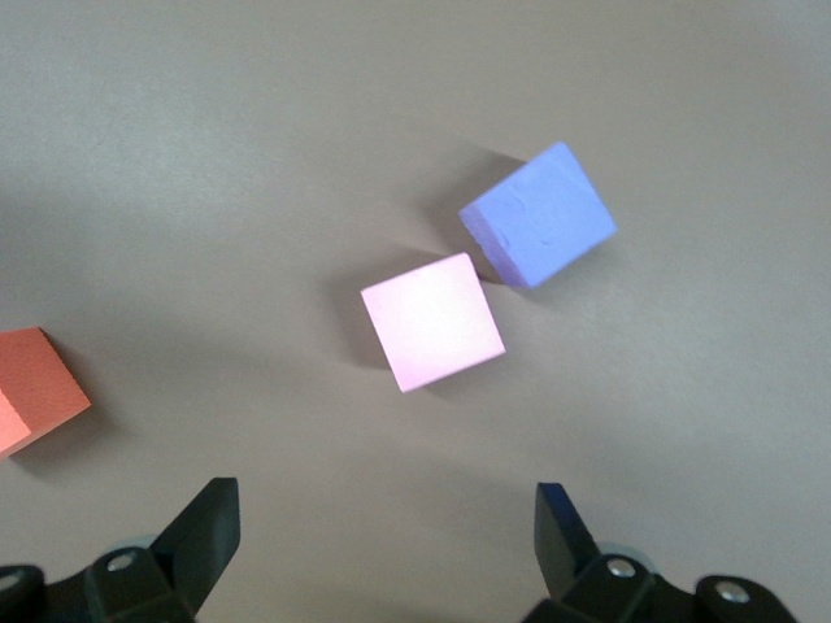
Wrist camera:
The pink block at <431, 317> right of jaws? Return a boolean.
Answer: true
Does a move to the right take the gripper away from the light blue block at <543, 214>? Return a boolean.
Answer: false
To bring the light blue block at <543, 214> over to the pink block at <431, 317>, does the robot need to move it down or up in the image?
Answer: down
